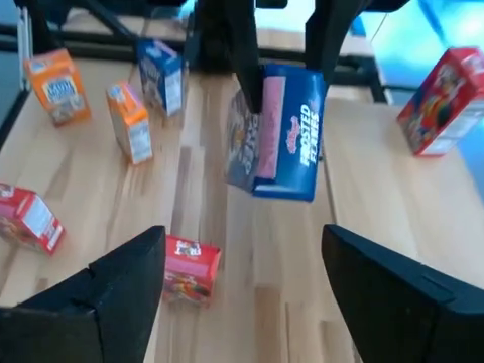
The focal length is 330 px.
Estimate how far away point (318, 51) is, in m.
0.194
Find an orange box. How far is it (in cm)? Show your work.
Pixel: (50, 69)
Endpoints: (46, 54), (69, 122)
Size in pixels = √((69 - 46)² + (122 - 54)²) = 72 px
Real size ≈ 12.5 cm
Distance = focal length × real size / size in pixels = 330 × 12.5 / 72 = 57.3 cm
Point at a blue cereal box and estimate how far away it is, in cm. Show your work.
Pixel: (160, 59)
Endpoints: (159, 41), (159, 107)
Size in pixels = 107 - 41 = 66 px
Real size ≈ 11.8 cm
Distance = focal length × real size / size in pixels = 330 × 11.8 / 66 = 59.0 cm
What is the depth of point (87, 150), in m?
0.591
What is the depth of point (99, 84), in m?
0.687
